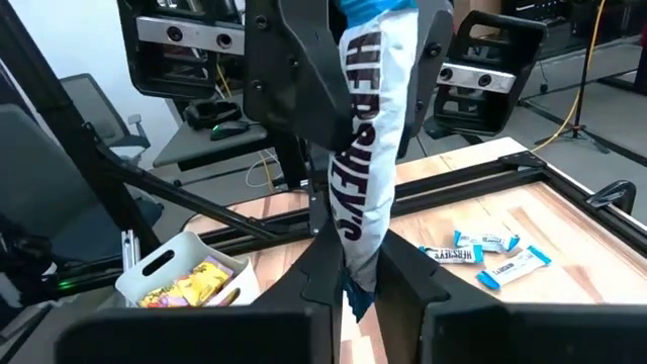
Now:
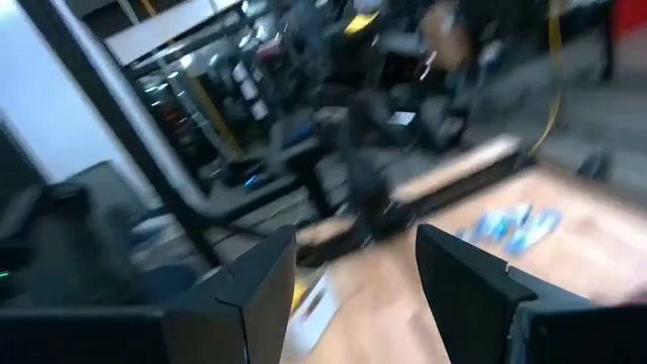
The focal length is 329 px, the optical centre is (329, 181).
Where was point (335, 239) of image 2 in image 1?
[285, 217]
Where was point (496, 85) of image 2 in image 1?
hidden
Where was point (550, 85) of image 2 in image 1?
[573, 85]
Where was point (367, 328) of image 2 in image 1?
hidden
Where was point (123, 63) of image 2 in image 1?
out of view
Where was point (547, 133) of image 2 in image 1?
[556, 137]
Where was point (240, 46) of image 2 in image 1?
out of view
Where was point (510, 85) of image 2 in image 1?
[531, 77]
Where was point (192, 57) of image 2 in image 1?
out of view
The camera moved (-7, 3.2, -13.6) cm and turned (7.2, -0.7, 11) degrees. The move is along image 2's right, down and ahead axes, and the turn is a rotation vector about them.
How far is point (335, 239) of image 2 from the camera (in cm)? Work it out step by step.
Same point in image 1: (285, 217)
Lens distortion: small
Corrected for the turn = (285, 217) rotated by (-7.2, 0.7, -11) degrees = (300, 267)
Parallax in x = 300 - 335 = -35 px
Pixels from centre = 300 - 329 = -29 px
Depth = (focal length * move right - pixels from centre * move ahead) / parallax = (329 * (-7) - (-29) * (-13.6)) / (-35) = (-2303 - 394.4) / (-35) = -2697.4 / (-35) = 77.1 cm
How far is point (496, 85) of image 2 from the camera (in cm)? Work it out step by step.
Same point in image 1: hidden, so can't triangulate
Depth by eye ~ 328.8 cm
